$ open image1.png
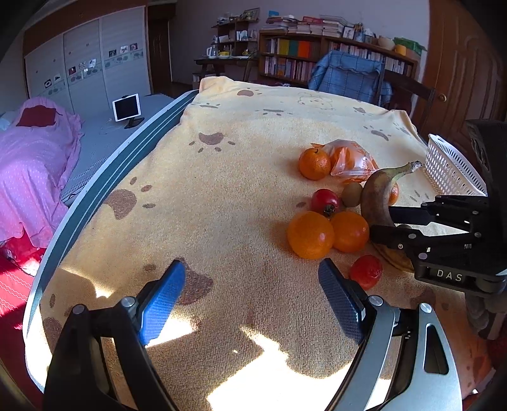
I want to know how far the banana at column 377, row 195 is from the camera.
6.6 inches
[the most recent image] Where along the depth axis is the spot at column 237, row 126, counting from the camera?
12.3 inches
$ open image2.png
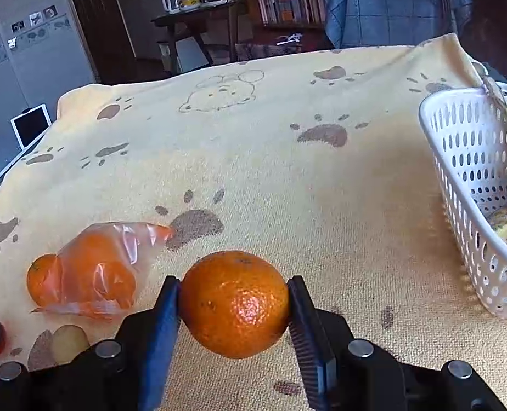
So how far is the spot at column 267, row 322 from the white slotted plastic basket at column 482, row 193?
8.0 inches
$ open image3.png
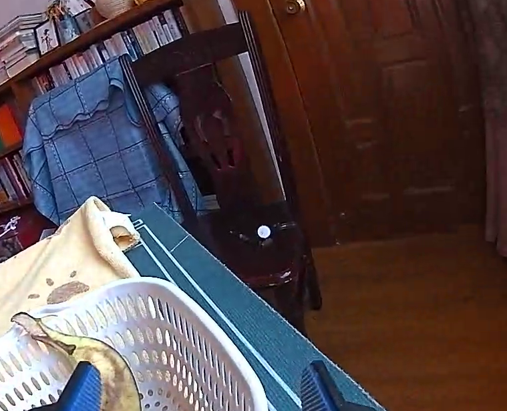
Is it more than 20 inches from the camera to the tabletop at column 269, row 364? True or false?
False
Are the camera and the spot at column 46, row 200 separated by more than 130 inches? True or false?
False
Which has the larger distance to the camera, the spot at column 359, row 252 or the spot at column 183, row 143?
The spot at column 359, row 252
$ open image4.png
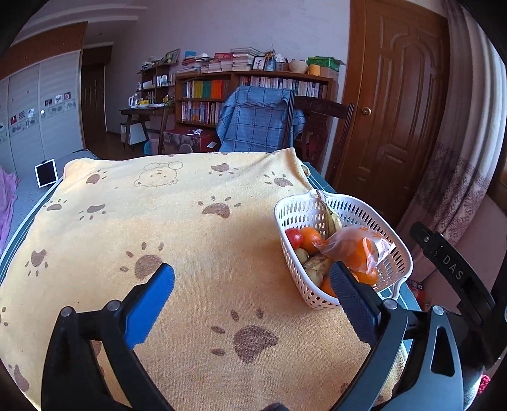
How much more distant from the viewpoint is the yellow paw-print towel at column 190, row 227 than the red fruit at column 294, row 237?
1.9 inches
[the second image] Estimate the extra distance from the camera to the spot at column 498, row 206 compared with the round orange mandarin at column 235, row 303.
3.8 inches
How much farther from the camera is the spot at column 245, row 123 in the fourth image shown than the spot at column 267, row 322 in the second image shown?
47.9 inches
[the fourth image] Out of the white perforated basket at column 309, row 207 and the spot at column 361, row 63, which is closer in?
The white perforated basket at column 309, row 207
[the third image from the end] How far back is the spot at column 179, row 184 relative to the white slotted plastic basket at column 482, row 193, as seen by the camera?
3.3 inches
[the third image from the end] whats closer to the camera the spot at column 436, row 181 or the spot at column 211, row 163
The spot at column 436, row 181
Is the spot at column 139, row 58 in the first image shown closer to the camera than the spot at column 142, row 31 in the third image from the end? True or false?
True
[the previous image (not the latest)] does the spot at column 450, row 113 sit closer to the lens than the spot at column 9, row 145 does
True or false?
True
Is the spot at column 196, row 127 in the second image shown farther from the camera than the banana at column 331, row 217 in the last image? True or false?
True
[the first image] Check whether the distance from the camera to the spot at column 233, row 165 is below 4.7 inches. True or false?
False
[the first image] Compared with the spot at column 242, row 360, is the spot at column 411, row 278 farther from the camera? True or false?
True
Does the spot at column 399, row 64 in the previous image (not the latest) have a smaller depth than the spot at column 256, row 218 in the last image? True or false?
False
